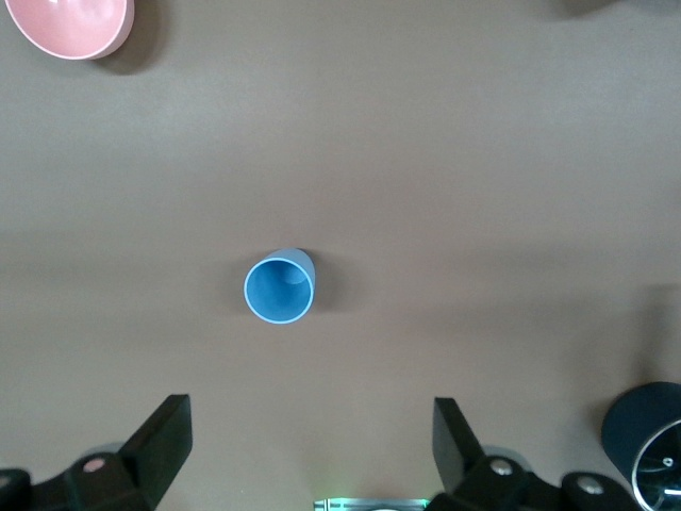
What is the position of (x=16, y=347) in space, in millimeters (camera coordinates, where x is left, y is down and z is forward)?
(490, 136, 611)

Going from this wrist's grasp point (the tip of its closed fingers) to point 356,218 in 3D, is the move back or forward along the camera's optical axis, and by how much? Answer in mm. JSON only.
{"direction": "forward", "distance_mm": 382}

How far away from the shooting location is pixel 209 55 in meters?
0.503

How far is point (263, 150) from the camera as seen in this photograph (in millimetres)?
528

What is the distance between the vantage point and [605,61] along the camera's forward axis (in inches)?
19.22

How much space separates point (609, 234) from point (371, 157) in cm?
32.9

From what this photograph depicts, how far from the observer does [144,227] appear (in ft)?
1.834

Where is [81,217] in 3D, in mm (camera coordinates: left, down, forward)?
(358, -54, 559)

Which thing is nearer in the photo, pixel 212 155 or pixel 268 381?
pixel 212 155

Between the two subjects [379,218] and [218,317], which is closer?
[379,218]

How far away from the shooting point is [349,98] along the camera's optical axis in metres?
0.509

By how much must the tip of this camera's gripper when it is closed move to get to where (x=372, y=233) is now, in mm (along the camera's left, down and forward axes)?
(-50, -91, 386)

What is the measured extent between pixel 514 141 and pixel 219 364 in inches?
20.03

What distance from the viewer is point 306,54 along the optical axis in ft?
1.637

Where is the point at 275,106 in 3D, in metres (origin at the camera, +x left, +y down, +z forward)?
(0.085, -0.188, 0.515)

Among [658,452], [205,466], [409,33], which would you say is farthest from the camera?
[205,466]

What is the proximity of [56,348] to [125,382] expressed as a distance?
0.111 m

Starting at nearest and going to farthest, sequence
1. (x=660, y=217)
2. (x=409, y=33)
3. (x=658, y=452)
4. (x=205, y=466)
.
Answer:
(x=409, y=33)
(x=660, y=217)
(x=658, y=452)
(x=205, y=466)

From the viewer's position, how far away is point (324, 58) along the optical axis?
499 mm

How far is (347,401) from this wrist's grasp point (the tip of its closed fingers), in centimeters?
47.7

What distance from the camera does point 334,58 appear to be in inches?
19.63

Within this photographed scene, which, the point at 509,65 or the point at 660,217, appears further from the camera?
the point at 660,217

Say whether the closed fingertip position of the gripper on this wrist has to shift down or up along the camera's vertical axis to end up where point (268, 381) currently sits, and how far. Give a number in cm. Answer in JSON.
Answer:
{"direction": "down", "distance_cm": 12.5}

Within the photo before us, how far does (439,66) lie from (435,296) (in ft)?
0.965

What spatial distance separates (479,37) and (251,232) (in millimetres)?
372

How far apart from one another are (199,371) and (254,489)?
0.223 m

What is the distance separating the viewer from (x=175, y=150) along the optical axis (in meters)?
0.533
